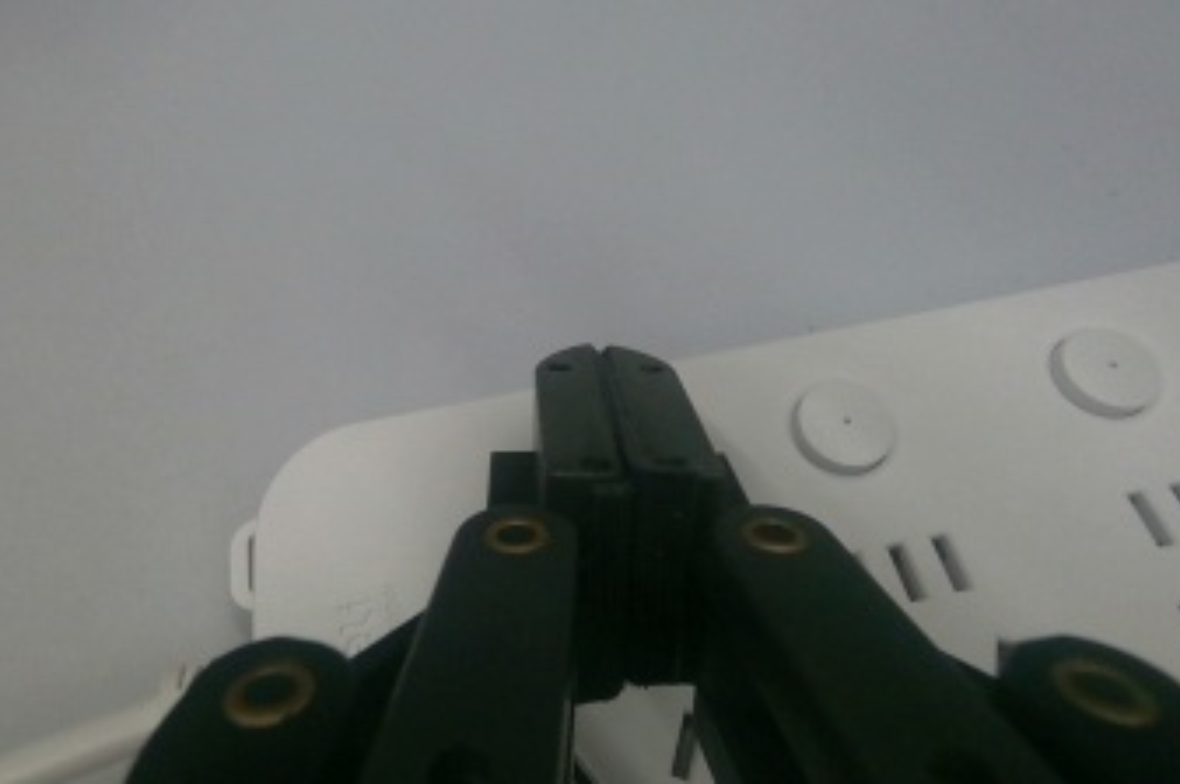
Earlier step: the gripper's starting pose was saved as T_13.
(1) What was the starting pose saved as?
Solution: The starting pose was saved as T_13.
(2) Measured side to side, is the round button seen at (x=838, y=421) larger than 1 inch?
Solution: no
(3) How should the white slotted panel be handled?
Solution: Gently, by its edges
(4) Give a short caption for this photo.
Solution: A closed dark gripper hovers over a white slotted panel with raised round discs.
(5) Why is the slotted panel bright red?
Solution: The slotted panel isn't red; it is white.
